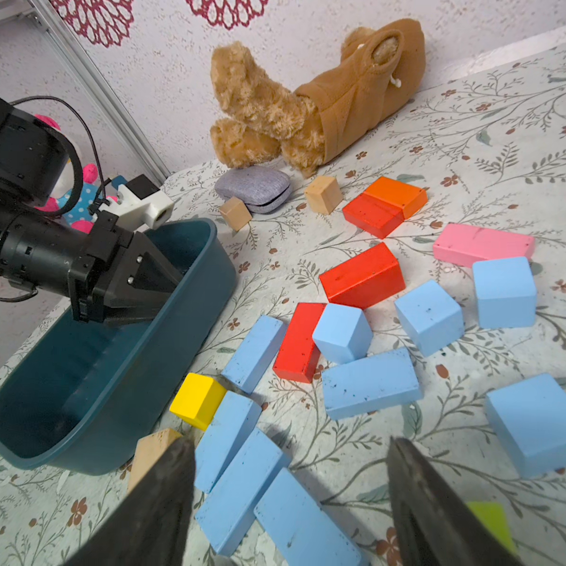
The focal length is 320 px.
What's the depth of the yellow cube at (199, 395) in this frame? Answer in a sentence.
In this image, the depth of the yellow cube at (199, 395) is roughly 9.3 inches.
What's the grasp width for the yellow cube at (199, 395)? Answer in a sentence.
A grasp on the yellow cube at (199, 395) requires a jaw opening of about 1.3 inches.
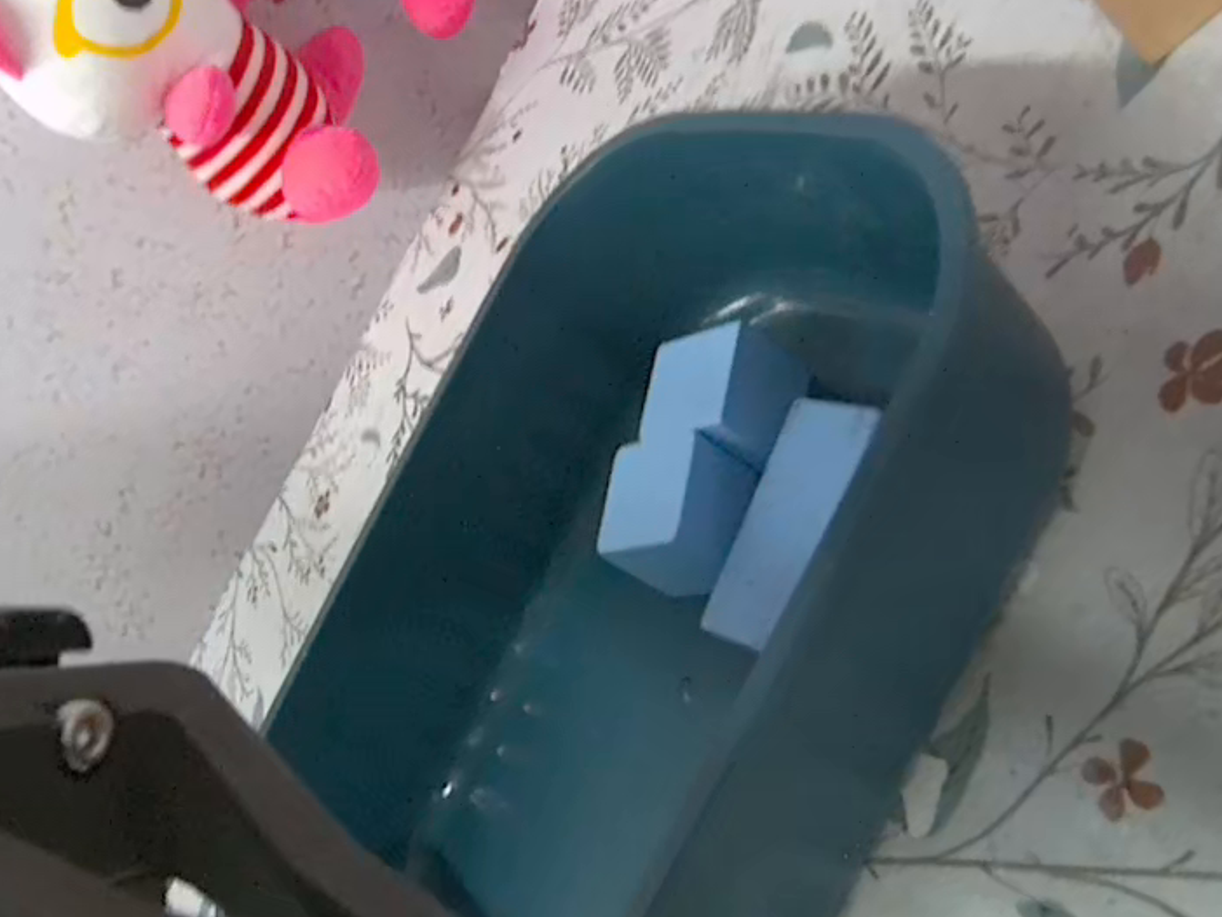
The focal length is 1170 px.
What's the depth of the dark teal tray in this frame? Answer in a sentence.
In this image, the depth of the dark teal tray is roughly 14.3 inches.
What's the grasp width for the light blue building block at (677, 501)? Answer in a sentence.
A grasp on the light blue building block at (677, 501) requires a jaw opening of about 1.4 inches.
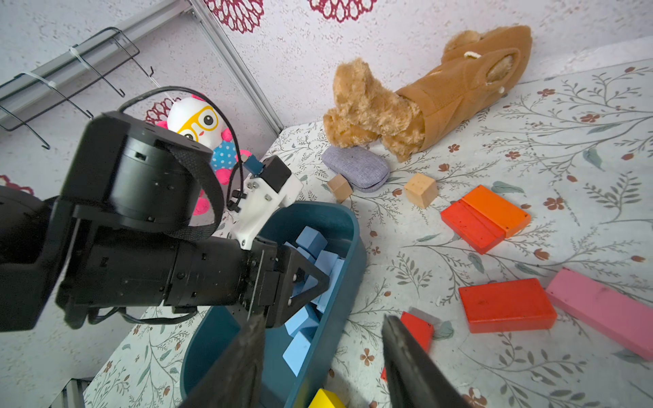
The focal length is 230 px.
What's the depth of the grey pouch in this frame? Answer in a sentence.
In this image, the depth of the grey pouch is roughly 14.8 inches.
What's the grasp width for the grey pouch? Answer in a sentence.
A grasp on the grey pouch requires a jaw opening of about 2.4 inches.
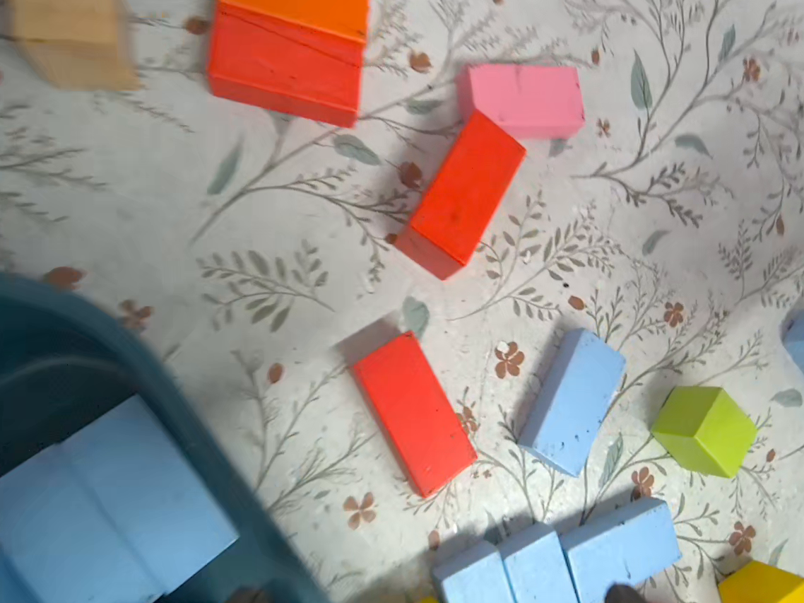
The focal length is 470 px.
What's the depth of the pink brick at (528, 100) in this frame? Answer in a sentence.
In this image, the depth of the pink brick at (528, 100) is roughly 8.6 inches.
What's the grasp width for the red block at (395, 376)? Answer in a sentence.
A grasp on the red block at (395, 376) requires a jaw opening of about 1.1 inches.
